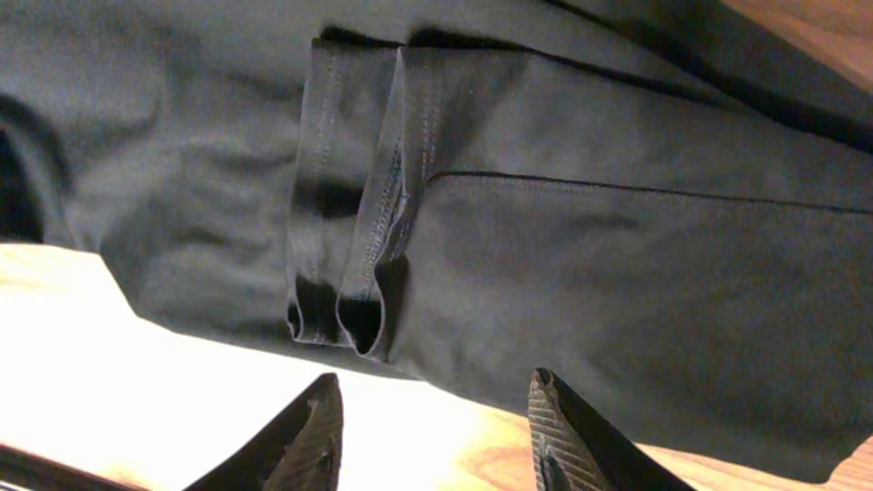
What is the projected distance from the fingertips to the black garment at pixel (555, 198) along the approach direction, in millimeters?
It's 99 millimeters.
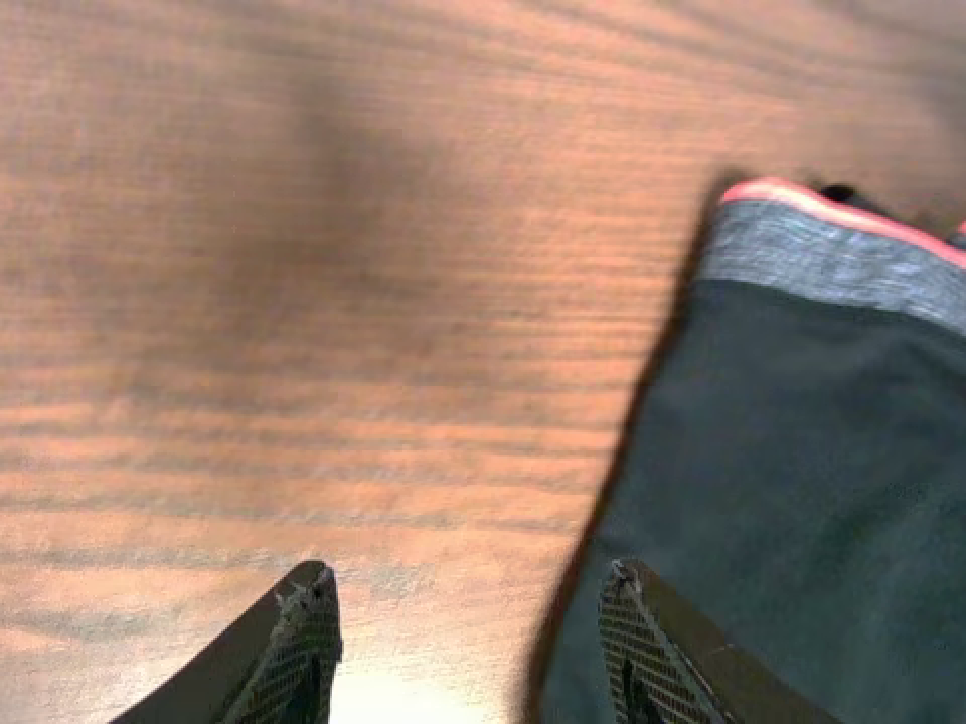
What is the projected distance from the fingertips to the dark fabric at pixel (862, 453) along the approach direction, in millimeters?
It's 155 millimeters.
